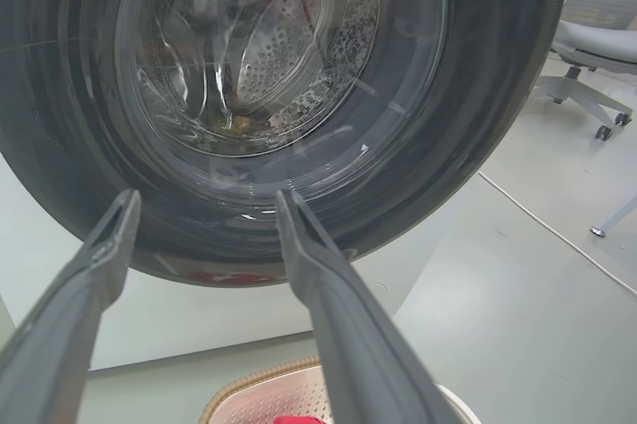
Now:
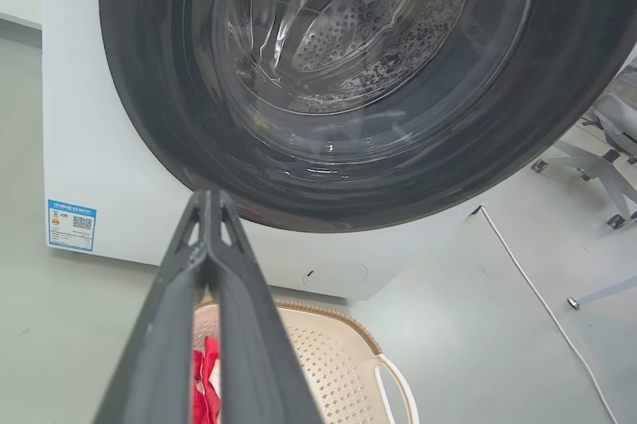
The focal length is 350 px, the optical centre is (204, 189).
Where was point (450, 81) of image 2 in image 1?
[391, 81]
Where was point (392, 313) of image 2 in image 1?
[425, 312]
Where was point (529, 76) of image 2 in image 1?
[470, 52]
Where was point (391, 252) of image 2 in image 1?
[399, 259]
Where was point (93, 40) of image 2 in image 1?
[4, 167]
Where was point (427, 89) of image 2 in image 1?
[371, 97]
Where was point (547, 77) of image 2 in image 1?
[489, 48]
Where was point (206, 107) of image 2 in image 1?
[149, 192]
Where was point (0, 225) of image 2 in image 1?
out of view
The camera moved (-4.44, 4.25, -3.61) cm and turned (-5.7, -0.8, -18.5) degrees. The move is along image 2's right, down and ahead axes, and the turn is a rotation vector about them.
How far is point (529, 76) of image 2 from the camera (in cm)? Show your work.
Same point in image 1: (470, 52)
Lens distortion: too large to triangulate
Depth by eye ≈ 33.3 cm
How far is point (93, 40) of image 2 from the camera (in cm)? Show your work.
Same point in image 1: (4, 167)
Lens distortion: small
Without the rotation = (4, 167) rotated by (5.7, 0.8, 18.5) degrees = (29, 70)
Disparity in x = 29 - 93 = -64 px
Pixels from centre = 29 - 204 = -175 px
Depth = (focal length · move right - pixels from centre · move ahead) / disparity = (350 · (-4.44) - (-175) · (-3.61)) / (-64) = (-1554 - 631.75) / (-64) = -2185.75 / (-64) = 34.2 cm
